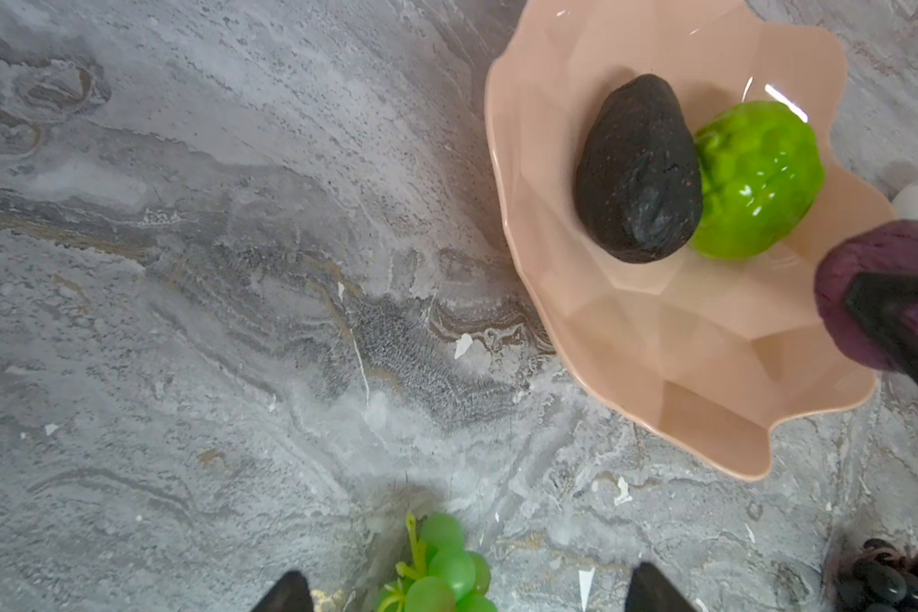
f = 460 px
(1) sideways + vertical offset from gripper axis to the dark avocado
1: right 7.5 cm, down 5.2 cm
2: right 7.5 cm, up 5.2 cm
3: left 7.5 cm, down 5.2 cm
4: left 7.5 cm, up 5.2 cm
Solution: 2
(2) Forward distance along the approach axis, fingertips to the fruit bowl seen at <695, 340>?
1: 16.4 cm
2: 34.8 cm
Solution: 1
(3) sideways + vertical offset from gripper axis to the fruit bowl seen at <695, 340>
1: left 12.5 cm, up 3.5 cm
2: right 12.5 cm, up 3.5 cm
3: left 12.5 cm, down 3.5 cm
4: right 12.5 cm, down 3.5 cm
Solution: 4
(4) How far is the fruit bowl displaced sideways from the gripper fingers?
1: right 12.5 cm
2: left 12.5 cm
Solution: 1
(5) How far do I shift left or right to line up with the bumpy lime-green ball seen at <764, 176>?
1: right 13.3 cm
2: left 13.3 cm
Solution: 1
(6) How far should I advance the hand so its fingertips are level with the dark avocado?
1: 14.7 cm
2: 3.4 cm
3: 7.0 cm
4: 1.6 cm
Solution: 1
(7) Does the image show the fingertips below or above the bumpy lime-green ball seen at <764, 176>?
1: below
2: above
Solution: 1
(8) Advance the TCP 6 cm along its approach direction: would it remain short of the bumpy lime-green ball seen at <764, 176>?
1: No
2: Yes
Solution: 2
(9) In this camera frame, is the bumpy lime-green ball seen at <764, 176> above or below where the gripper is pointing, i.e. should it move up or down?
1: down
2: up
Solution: 2
